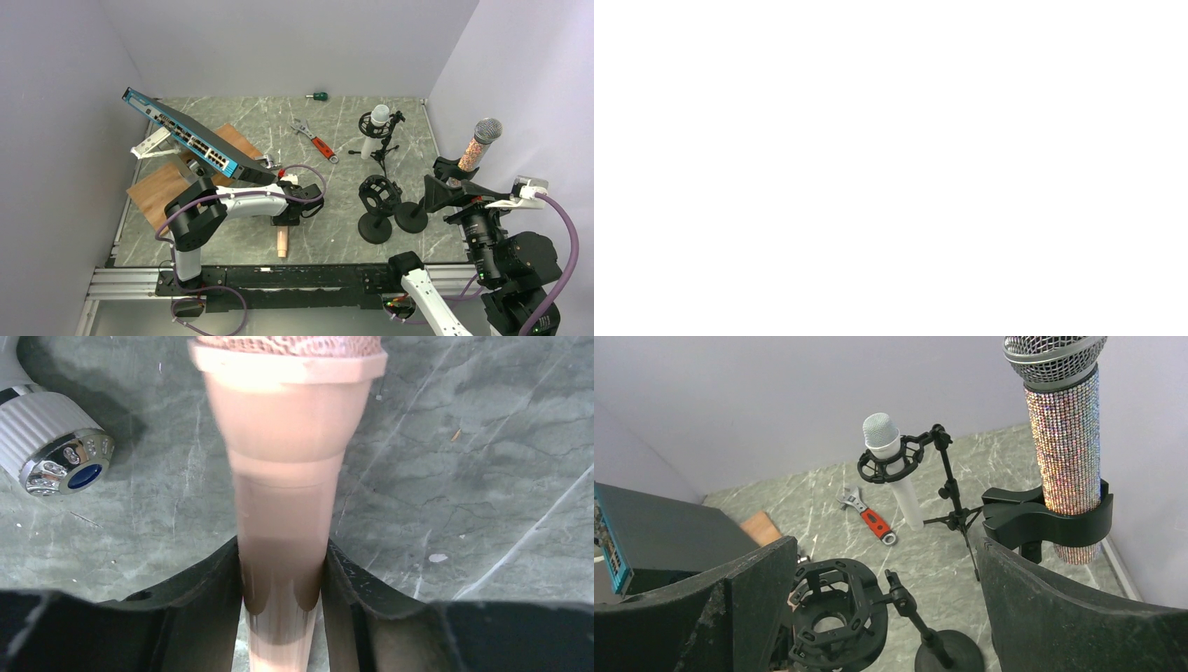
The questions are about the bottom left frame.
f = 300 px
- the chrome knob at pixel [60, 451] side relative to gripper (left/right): left
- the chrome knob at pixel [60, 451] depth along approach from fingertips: 0.006 metres
